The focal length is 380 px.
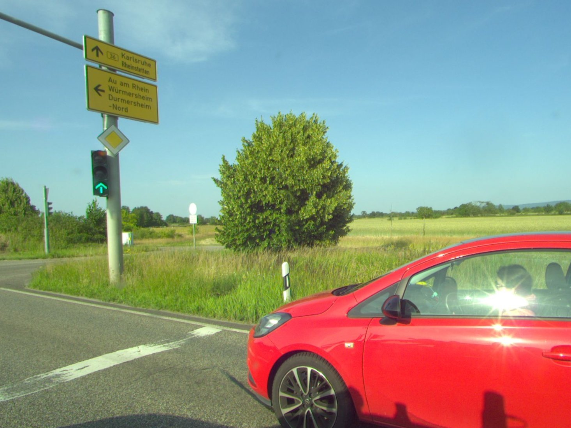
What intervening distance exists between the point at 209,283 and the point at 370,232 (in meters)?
48.5

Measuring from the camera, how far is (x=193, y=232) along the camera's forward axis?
69192mm

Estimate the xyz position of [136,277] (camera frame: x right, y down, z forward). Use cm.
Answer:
(-376, 155, 994)

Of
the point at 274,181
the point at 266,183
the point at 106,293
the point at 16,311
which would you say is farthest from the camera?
the point at 266,183

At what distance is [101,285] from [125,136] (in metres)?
3.87

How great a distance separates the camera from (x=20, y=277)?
1327 centimetres

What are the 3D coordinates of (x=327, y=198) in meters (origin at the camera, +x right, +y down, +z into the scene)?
(2.04, -0.71, 18.36)

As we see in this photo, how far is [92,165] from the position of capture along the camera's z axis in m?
10.2

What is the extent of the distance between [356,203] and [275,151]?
17.0 feet

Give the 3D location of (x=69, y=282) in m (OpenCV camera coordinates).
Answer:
(-5.77, 1.77, 10.62)

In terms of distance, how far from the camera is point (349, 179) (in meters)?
20.0

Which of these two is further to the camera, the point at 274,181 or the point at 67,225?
the point at 67,225

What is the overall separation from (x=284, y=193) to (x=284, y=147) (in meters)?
2.16

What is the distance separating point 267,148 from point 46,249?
1588cm

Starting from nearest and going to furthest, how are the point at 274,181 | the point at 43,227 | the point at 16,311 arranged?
the point at 16,311 → the point at 274,181 → the point at 43,227

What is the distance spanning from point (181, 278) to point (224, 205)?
8.44 m

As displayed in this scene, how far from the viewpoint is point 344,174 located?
19.2 m

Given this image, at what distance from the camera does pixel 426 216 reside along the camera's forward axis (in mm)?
39372

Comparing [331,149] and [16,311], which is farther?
[331,149]

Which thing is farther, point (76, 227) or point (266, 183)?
point (76, 227)

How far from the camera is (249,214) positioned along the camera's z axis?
17.6m

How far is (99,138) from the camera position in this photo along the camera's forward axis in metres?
10.4

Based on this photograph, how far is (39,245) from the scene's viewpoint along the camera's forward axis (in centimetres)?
2689
